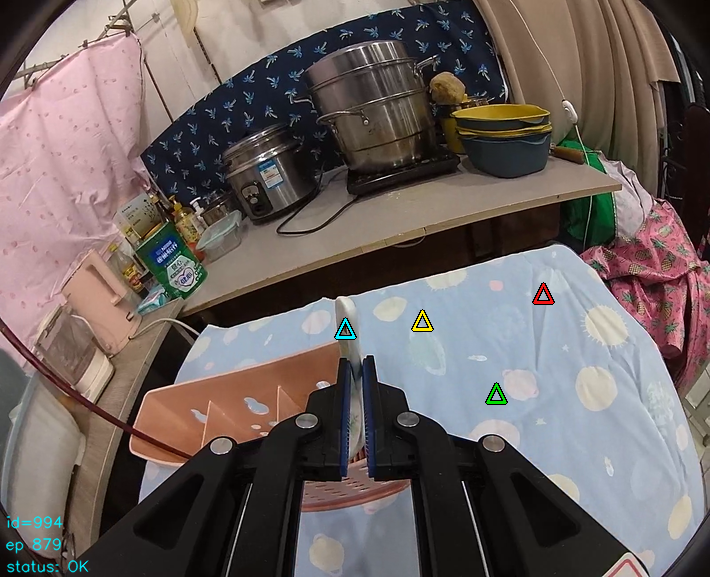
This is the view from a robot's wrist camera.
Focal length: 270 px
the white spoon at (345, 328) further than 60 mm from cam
Yes.
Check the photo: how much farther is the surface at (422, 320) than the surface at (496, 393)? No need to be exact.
101 mm.
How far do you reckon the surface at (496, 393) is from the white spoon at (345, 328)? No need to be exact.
200 mm.
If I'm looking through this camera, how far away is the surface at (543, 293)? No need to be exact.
290 mm.
